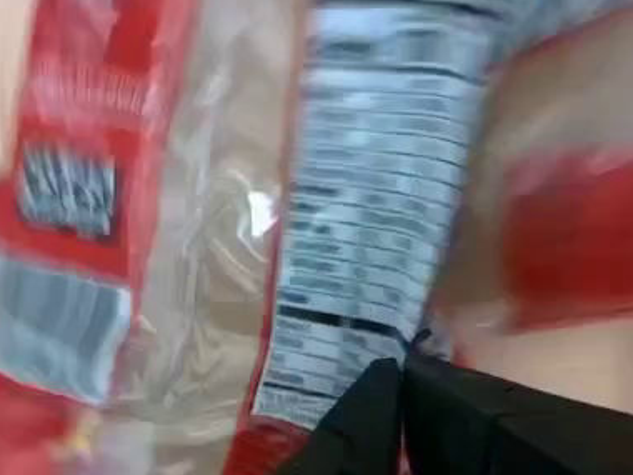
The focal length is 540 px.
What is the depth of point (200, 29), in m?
0.147
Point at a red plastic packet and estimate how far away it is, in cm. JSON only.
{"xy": [49, 234], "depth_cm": 15.7}
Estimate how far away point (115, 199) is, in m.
0.153
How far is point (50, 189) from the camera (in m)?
0.155
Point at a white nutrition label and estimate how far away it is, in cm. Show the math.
Pixel: (400, 50)
Endpoints: (288, 199), (451, 227)
Span in pixels = sqrt((451 - 288)**2 + (227 - 199)**2) = 165 px
True span ~ 4.0 cm
Distance = focal length * true span / span in pixels = 540 * 4.0 / 165 = 13.1 cm
